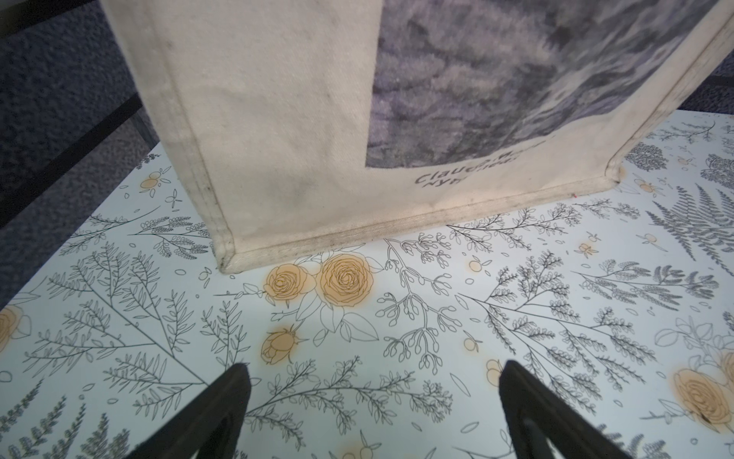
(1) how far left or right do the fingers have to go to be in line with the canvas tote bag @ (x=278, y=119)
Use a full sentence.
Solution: Centering the tool tip on the canvas tote bag @ (x=278, y=119) calls for a sideways translation of 0.041 meters to the left.
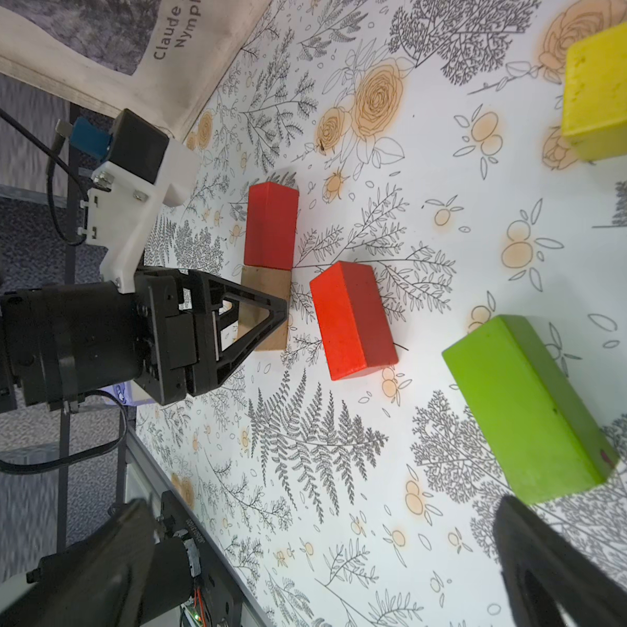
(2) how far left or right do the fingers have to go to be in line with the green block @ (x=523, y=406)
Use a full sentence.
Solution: Centering the tool tip on the green block @ (x=523, y=406) calls for a sideways translation of 0.074 meters to the right.
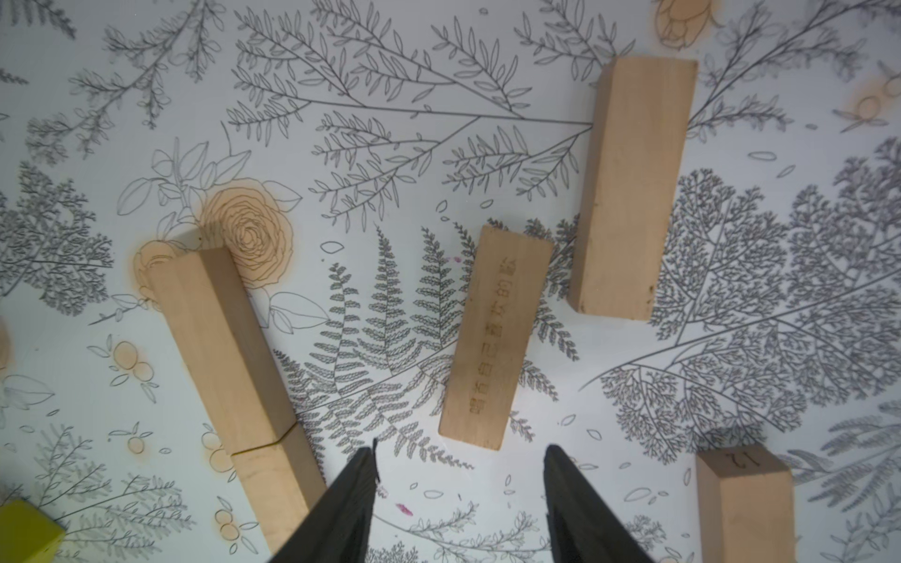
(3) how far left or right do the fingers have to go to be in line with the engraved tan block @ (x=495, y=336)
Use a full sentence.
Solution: Centering the tool tip on the engraved tan block @ (x=495, y=336) calls for a sideways translation of 0.014 meters to the right.
